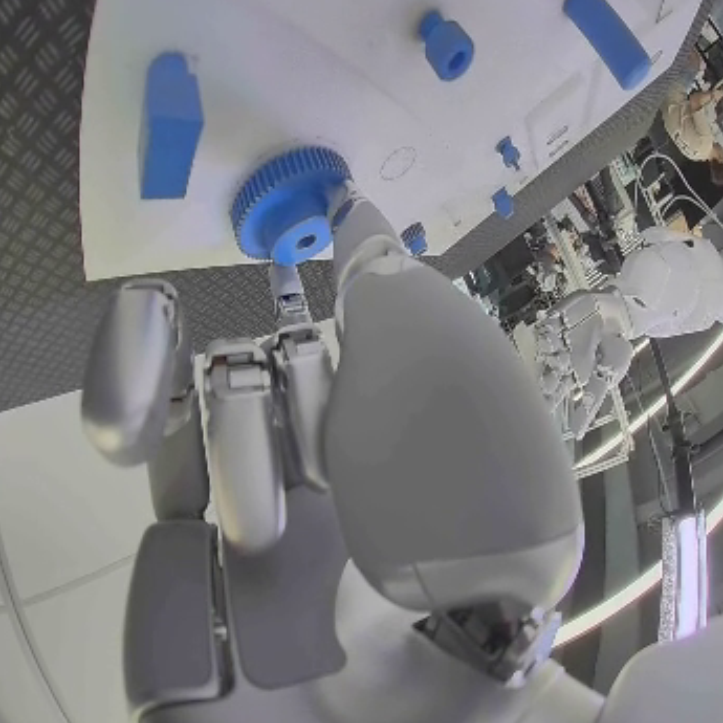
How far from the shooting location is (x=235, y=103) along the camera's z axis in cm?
6.8

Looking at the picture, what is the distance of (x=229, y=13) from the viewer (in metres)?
0.04

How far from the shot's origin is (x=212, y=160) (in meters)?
0.08

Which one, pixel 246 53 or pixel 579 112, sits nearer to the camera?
pixel 246 53

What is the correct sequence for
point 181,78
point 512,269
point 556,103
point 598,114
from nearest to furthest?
point 181,78, point 556,103, point 598,114, point 512,269

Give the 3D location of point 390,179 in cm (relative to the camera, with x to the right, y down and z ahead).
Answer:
(1.8, -8.8, 15.6)

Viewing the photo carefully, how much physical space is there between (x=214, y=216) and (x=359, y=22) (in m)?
0.09

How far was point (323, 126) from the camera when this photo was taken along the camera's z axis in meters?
0.10

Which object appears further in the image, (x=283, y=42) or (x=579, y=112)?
(x=579, y=112)

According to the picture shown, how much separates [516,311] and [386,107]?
2020mm

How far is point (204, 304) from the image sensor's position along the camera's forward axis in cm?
18.6

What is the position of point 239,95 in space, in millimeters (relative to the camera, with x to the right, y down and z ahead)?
(-38, -64, 66)

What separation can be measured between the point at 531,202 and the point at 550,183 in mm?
51

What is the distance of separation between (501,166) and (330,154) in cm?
18.8

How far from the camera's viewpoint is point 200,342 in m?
0.24

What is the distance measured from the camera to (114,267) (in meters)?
0.10

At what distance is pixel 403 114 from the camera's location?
107 millimetres
